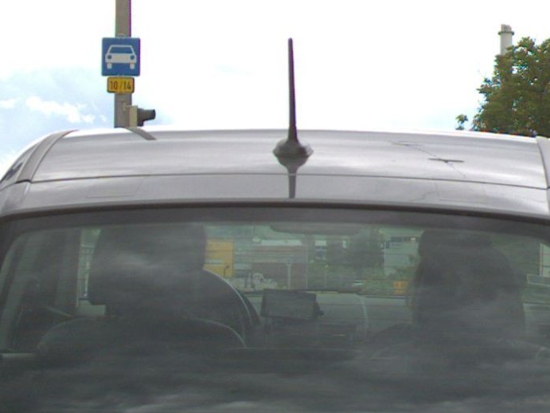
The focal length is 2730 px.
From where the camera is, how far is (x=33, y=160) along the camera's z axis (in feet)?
15.7

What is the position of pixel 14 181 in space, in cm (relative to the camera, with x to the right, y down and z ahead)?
(-45, -4, 479)

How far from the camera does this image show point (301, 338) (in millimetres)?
6792

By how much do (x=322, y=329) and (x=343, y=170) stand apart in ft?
6.19

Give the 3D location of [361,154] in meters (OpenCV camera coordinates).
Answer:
(0.16, -0.10, 5.13)

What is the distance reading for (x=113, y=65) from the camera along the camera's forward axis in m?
42.0

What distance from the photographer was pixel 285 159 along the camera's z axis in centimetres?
481

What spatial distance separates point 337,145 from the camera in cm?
529

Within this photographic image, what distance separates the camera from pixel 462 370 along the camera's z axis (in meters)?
4.54

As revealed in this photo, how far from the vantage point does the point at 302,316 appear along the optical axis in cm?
669

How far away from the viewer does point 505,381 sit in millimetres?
4507

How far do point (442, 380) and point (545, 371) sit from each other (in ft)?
0.56

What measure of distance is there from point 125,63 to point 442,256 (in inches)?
1470

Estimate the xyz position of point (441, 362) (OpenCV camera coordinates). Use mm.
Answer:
(268, 249, 4384)

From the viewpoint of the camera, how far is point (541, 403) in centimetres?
448
